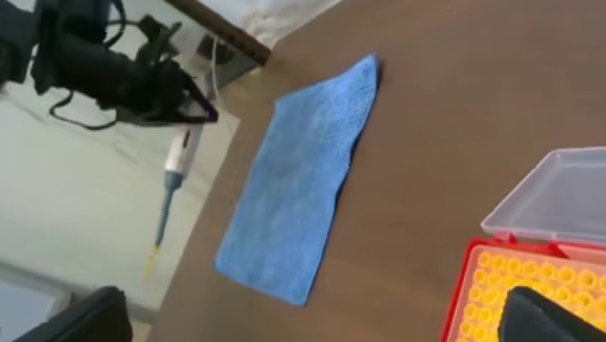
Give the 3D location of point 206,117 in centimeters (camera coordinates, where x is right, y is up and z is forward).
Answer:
(-12.2, 6.8, 58.2)

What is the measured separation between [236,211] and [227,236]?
0.044m

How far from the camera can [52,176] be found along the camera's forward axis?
1.574 m

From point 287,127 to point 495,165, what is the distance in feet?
1.379

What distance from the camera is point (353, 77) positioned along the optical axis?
0.583 m

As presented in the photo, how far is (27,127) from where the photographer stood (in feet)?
5.073

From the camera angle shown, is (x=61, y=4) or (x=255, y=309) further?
(x=255, y=309)

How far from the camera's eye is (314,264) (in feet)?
1.598

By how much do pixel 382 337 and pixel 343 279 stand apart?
0.267 ft

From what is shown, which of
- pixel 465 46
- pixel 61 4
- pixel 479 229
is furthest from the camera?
pixel 61 4

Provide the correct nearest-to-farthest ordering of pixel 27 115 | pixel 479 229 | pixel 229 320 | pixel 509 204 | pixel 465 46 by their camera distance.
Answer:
1. pixel 509 204
2. pixel 479 229
3. pixel 465 46
4. pixel 229 320
5. pixel 27 115

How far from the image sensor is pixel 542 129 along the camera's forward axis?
0.314 m

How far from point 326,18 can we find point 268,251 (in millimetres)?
420

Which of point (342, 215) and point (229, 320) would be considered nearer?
point (342, 215)

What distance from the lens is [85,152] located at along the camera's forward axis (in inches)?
63.34

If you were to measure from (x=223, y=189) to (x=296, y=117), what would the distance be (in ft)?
0.794

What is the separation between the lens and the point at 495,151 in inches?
13.47

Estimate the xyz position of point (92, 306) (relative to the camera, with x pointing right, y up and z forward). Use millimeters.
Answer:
(-39, -25, 86)

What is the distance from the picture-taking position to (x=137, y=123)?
0.536 metres

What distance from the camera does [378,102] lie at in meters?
0.518

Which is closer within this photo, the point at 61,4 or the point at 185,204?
the point at 61,4

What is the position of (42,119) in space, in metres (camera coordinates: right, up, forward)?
(-0.886, 0.176, 1.561)

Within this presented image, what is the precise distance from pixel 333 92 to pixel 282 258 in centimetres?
23.3
